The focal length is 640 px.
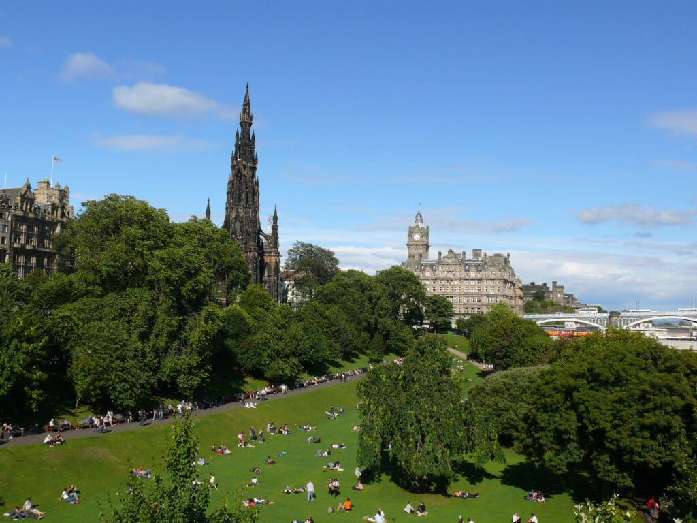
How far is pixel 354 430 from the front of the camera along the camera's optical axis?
56219mm

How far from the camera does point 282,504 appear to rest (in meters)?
35.8

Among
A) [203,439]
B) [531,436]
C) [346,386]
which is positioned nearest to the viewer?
[531,436]

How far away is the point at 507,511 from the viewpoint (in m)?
35.8

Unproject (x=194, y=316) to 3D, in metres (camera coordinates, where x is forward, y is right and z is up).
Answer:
(59.06, -14.30, -5.08)

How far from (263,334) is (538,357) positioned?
33.9 metres

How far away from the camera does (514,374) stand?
2092 inches

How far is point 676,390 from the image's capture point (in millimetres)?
34844

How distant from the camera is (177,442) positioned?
788 inches

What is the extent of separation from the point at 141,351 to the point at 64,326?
635cm

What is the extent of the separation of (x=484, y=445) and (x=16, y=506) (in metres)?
26.5

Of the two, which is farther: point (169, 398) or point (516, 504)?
point (169, 398)

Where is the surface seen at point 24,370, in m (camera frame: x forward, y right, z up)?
(42.75, -21.73, -7.33)

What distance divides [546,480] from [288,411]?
2696 cm

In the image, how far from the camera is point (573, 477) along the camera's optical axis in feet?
142

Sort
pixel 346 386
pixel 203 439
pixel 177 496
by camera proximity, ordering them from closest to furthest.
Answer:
pixel 177 496, pixel 203 439, pixel 346 386

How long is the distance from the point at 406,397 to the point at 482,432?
5.42m

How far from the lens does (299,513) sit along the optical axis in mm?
34406

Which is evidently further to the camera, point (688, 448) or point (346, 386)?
point (346, 386)

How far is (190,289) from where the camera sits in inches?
2351

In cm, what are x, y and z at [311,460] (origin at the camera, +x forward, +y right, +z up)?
(4662, -272, -1458)

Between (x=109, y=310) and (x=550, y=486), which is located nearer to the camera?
(x=550, y=486)

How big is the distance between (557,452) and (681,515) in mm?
7571
